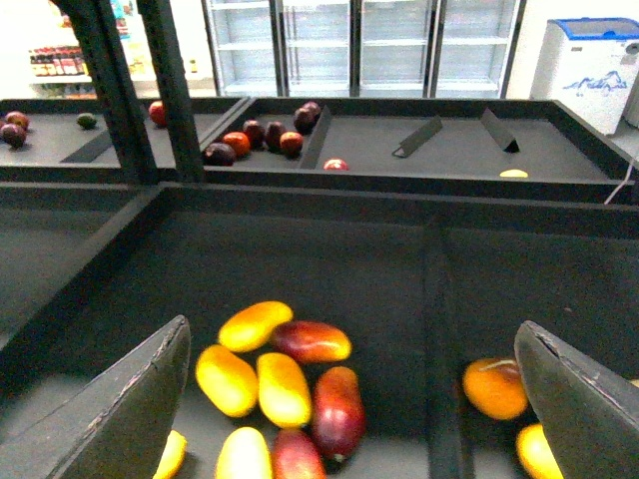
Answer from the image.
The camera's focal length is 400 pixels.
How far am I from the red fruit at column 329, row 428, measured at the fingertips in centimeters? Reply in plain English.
The straight-line distance between the gripper tips and the red fruit at column 329, row 428 is 41.7 centimetres.
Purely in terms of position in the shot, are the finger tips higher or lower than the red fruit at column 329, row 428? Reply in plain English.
The finger tips are higher in the shot.
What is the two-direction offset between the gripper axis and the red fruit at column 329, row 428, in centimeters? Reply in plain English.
The in-plane displacement from the gripper axis to the red fruit at column 329, row 428 amounts to 0.3 centimetres right and 35.4 centimetres down.
